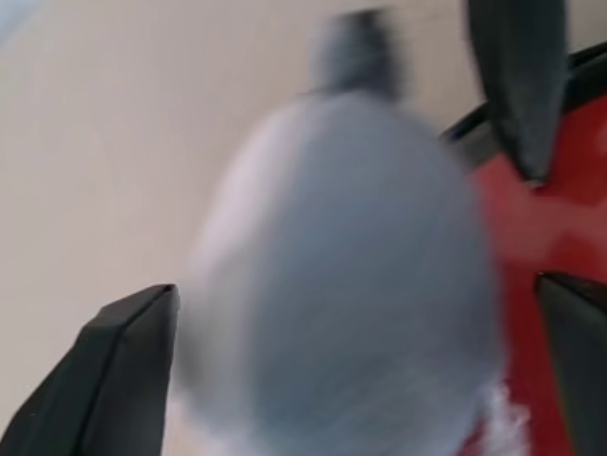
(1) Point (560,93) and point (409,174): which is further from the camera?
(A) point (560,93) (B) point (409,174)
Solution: A
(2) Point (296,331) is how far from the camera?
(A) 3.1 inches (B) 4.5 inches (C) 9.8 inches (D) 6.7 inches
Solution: B
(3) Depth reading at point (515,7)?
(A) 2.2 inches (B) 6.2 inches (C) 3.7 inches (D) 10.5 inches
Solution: B
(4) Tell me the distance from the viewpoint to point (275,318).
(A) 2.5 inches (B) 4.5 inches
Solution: B
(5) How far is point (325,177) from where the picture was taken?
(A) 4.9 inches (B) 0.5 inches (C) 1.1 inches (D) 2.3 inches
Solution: A
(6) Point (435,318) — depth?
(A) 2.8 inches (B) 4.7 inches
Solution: B
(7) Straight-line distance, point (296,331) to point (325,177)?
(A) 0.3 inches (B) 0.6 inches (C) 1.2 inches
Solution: C
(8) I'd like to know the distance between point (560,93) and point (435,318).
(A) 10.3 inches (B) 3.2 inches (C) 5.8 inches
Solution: B
